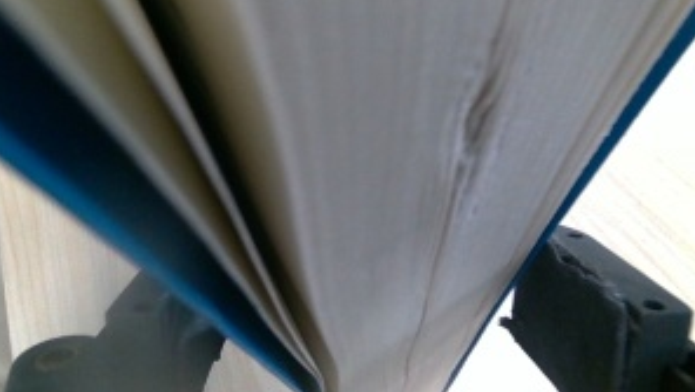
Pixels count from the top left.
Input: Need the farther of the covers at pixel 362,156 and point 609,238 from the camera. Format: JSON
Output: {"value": "point 609,238"}
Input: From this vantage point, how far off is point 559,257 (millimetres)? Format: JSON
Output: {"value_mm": 86}
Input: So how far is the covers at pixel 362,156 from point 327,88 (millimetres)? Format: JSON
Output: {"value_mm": 9}
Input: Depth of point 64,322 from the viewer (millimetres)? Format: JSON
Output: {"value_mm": 249}
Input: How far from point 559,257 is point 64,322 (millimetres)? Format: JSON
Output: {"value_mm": 248}
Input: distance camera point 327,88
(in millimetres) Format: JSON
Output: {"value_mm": 42}
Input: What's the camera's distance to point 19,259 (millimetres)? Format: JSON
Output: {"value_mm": 270}
